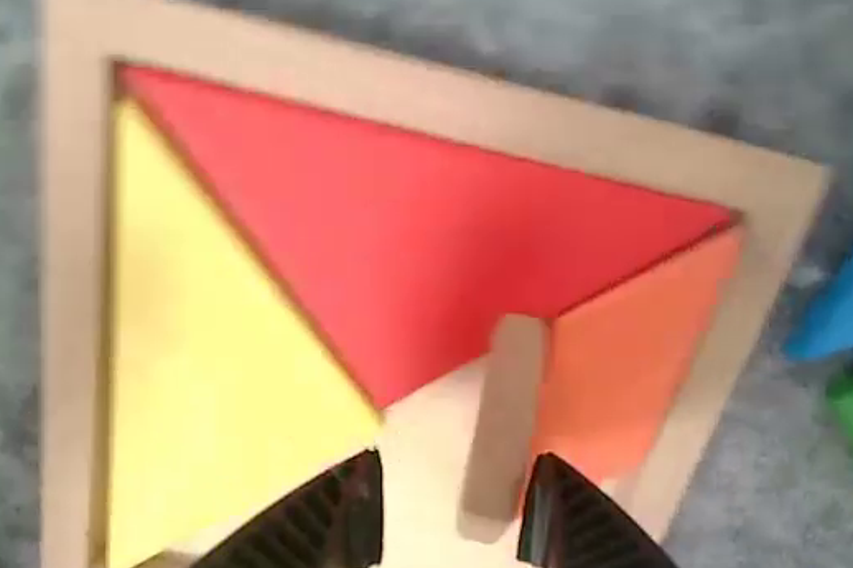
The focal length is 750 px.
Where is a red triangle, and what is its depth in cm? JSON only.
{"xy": [405, 237], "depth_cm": 12.7}
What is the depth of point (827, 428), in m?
0.145
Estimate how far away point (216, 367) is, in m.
0.139
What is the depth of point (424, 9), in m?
0.116
